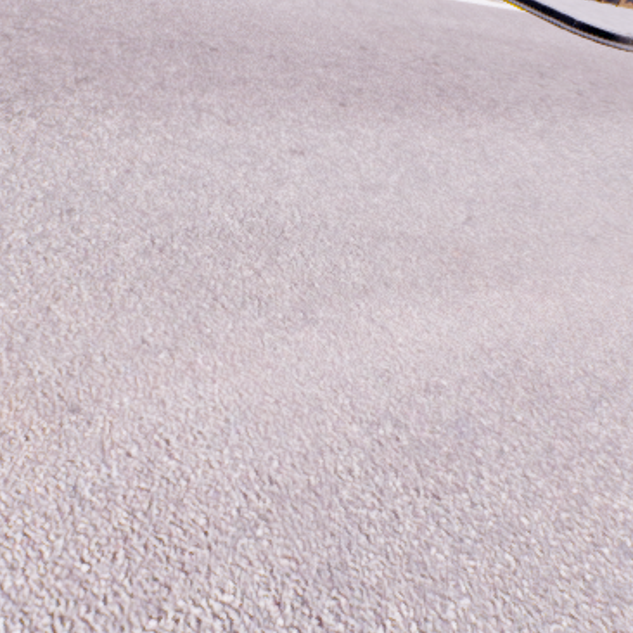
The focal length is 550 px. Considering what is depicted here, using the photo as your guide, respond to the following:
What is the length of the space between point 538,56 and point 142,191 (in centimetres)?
960

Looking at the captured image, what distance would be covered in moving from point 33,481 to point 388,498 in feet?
4.88

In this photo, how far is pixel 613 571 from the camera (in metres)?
2.58

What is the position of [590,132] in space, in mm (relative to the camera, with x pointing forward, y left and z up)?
(7433, -3852, 2598)

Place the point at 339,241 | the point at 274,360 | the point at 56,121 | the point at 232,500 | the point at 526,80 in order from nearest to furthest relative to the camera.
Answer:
1. the point at 232,500
2. the point at 274,360
3. the point at 339,241
4. the point at 56,121
5. the point at 526,80

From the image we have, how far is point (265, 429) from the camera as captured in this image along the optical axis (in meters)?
2.72

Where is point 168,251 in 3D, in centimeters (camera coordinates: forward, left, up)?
(352, 93, 43)

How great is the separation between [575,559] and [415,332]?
4.74 feet

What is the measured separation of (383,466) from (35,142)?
3.45 m

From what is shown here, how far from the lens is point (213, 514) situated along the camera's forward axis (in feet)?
7.78

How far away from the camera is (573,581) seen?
8.21 ft

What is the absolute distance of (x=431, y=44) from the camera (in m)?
9.16

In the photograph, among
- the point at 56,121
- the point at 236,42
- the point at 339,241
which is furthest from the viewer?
the point at 236,42

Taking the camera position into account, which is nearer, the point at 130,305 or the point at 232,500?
the point at 232,500

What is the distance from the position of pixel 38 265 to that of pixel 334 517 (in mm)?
2142

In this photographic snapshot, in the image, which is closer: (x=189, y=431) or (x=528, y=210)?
(x=189, y=431)

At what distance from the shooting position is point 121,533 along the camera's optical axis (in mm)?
2239

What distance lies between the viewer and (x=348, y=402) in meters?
2.95

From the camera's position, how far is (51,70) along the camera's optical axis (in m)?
5.07

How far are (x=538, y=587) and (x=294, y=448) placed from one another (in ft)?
3.92

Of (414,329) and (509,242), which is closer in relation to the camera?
(414,329)

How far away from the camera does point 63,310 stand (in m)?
2.98

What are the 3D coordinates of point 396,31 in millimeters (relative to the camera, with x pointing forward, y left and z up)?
(9259, -1424, 5023)
